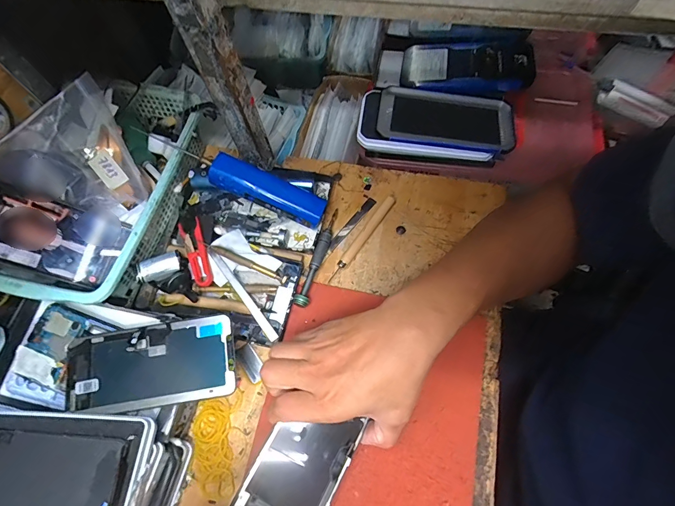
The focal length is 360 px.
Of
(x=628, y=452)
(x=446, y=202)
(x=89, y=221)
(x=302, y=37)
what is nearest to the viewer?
(x=628, y=452)

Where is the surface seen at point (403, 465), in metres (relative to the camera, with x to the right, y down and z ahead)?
(0.060, 0.194, 0.324)

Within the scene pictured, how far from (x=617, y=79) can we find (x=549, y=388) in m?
0.415

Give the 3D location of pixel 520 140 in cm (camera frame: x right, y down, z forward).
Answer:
(25.0, -15.3, 48.5)

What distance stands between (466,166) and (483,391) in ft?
0.916

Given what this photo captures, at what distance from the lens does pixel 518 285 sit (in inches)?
12.68

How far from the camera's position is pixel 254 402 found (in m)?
0.361

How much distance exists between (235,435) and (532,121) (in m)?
0.543

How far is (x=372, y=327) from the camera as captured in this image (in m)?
0.289

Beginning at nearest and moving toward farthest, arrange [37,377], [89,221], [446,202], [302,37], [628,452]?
[628,452]
[37,377]
[89,221]
[446,202]
[302,37]

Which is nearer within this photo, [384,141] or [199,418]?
[199,418]

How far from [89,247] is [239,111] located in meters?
0.210

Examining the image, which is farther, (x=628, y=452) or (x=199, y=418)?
(x=199, y=418)

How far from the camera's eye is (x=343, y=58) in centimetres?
64.9

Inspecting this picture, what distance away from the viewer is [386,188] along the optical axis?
44.4cm

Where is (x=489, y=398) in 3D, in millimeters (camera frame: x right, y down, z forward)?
(147, 141, 343)

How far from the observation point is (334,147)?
59.7cm

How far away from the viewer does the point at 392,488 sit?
1.045 ft

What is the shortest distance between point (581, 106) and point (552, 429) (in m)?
0.413

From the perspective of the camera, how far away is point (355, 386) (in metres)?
0.275

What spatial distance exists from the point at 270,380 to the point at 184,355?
0.090 metres

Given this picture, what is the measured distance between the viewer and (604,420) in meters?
0.302

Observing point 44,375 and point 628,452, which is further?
point 44,375
